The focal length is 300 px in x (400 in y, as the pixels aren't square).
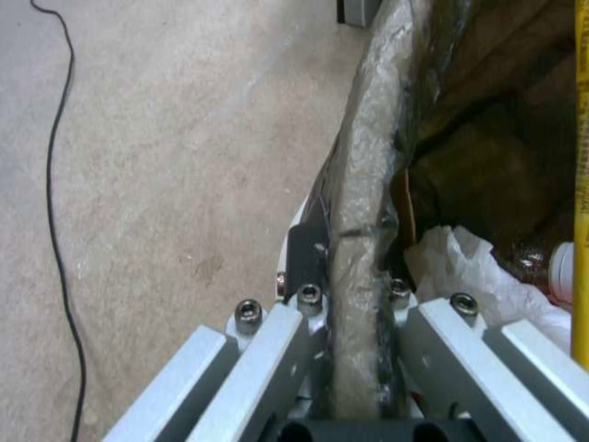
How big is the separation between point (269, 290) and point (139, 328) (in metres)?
0.199

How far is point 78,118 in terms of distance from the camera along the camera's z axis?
25.15 inches

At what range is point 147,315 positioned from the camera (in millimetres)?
449

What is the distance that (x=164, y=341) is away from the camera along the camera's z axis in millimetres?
431

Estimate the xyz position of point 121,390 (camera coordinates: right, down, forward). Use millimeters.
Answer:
(-237, 173, 412)

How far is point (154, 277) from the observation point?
1.549ft

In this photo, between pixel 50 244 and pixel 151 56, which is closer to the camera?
pixel 50 244

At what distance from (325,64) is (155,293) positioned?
0.457m

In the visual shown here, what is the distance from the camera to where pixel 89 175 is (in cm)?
57.0

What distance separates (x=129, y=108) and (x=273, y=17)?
14.19 inches

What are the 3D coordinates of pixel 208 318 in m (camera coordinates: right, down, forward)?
(-0.122, 0.104, 0.436)

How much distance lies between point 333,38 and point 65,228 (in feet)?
1.948

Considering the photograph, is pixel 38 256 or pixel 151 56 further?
pixel 151 56

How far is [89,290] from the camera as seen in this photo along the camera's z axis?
47.6cm

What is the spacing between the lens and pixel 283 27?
68.4cm

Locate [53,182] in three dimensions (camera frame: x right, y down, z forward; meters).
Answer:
(-0.465, -0.061, 0.574)

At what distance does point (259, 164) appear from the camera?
530 millimetres

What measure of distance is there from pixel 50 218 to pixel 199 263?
0.310m

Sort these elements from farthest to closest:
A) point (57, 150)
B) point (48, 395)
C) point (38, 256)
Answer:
point (57, 150)
point (38, 256)
point (48, 395)

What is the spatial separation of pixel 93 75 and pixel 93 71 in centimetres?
1.3

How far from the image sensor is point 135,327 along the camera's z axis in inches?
17.48

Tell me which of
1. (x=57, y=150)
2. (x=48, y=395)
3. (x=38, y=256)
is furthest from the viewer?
(x=57, y=150)

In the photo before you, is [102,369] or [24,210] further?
[24,210]
